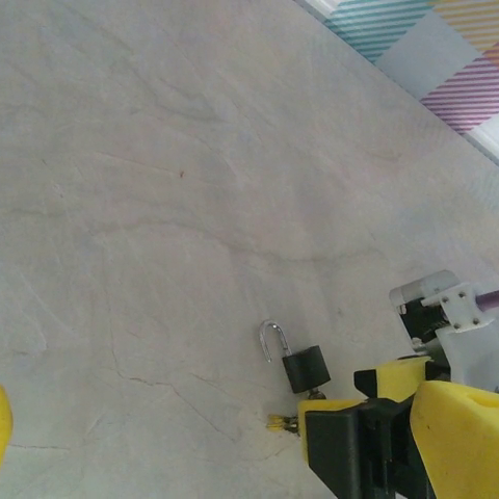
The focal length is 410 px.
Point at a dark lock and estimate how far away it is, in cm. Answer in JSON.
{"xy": [307, 369], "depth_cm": 30.6}
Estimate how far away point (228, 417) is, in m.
0.28
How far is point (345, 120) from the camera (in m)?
0.46
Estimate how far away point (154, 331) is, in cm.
27.8
